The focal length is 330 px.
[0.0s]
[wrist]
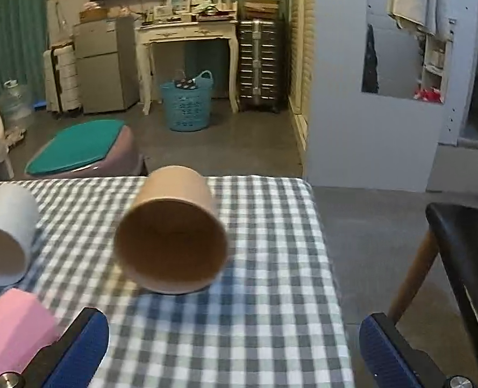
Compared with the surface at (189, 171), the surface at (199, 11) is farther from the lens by 1950 millimetres.
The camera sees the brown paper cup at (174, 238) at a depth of 308 millimetres.
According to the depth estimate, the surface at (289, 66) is 2363 millimetres from the camera.
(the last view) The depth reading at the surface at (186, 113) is 2056 millimetres.
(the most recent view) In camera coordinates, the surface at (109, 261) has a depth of 296 millimetres.
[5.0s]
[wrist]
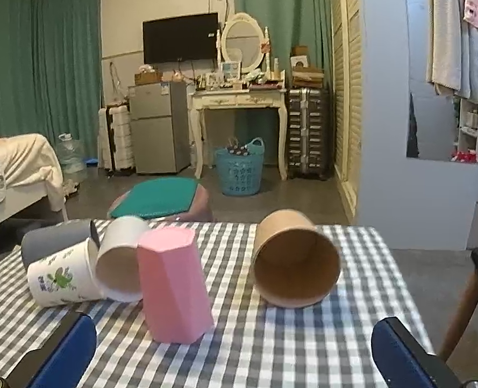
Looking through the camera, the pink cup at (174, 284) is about 263 millimetres away.
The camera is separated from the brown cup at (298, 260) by 380 millimetres.
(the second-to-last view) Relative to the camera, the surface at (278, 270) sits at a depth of 282 millimetres.
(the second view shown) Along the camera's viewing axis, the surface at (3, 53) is 2668 millimetres out.
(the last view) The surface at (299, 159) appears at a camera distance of 2565 millimetres.
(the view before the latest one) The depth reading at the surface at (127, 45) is 2500 millimetres.
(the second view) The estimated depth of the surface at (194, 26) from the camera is 2756 millimetres.
